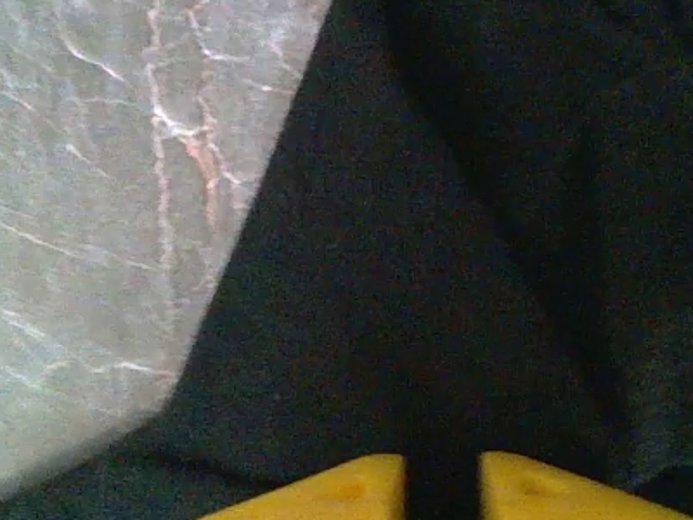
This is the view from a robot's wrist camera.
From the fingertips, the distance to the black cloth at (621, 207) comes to 0.046 m.
